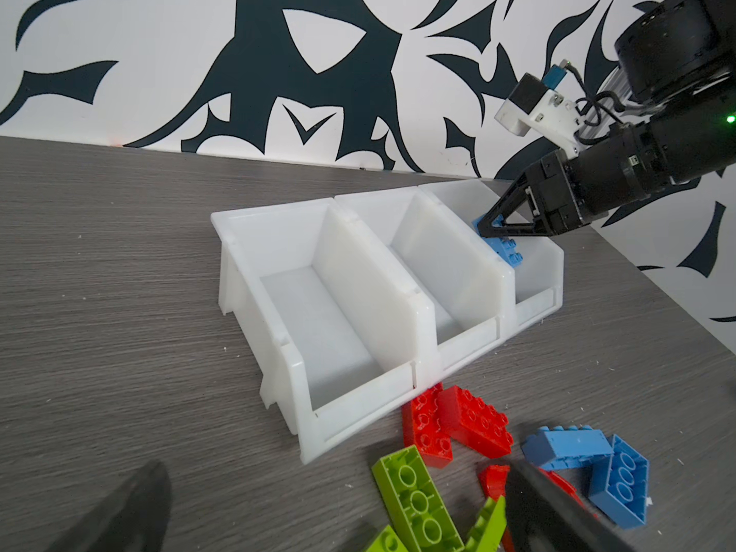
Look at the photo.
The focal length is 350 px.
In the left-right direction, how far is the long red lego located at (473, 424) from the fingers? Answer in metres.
0.117 m to the right

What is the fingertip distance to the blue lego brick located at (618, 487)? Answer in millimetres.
328 mm

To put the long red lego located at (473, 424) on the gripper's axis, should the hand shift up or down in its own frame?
down

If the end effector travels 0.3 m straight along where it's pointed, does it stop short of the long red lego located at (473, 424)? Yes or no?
no

